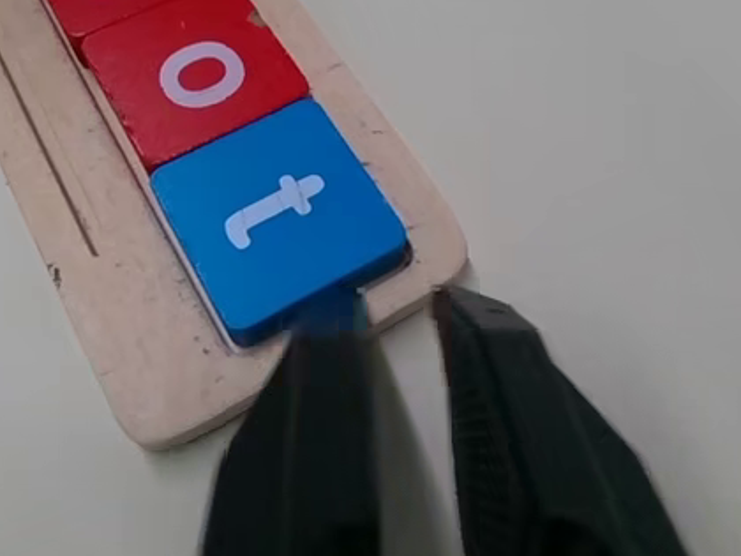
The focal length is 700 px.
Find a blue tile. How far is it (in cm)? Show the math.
Location: (277, 217)
Opposite edges: (190, 264), (364, 170)
Size in pixels = sqrt((364 - 190)^2 + (264 - 170)^2) = 198 px
Real size: about 3.2 cm
Distance = focal length * real size / size in pixels = 700 * 3.2 / 198 = 11.3 cm
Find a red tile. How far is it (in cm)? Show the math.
Location: (191, 69)
Opposite edges: (113, 106), (268, 32)
Size in pixels = sqrt((268 - 113)^2 + (106 - 32)^2) = 172 px
Real size: about 3.0 cm
Distance = focal length * real size / size in pixels = 700 * 3.0 / 172 = 12.2 cm
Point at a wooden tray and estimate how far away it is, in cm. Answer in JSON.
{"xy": [168, 373], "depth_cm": 10.4}
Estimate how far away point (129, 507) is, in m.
0.101
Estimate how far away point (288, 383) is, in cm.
7.5
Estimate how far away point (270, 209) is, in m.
0.110
